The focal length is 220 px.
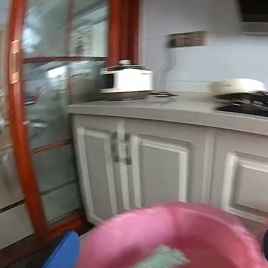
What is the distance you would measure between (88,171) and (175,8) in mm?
1093

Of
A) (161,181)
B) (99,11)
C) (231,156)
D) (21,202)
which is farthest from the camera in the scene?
(21,202)

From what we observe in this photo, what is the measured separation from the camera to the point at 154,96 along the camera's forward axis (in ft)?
4.230

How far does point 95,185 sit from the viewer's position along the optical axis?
3.668ft

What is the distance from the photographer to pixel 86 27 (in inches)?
51.65

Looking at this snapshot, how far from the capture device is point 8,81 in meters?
0.987

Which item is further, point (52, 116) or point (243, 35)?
point (52, 116)

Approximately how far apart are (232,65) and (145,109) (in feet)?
2.058

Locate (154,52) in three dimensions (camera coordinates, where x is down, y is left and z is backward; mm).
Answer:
(-542, -115, -1407)

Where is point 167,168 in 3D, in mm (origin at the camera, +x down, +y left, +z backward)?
(118, -116, -763)

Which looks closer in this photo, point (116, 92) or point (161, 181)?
point (161, 181)

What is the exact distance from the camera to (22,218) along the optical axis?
1496 millimetres

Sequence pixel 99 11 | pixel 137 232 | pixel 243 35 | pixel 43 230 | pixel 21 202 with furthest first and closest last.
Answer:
1. pixel 21 202
2. pixel 99 11
3. pixel 43 230
4. pixel 243 35
5. pixel 137 232

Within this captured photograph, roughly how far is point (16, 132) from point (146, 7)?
1.142m

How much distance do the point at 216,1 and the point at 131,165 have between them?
100.4 cm

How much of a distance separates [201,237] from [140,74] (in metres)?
0.973

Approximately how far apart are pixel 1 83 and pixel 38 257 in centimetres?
465.3

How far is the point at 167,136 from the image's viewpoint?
73.5cm

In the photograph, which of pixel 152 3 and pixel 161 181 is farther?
pixel 152 3

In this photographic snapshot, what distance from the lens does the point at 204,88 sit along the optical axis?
3.950 feet

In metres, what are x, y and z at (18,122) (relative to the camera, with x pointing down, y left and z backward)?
(-0.079, 0.597, -1.038)

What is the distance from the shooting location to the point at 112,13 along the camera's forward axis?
1.370 m

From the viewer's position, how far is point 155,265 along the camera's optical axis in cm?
29.3
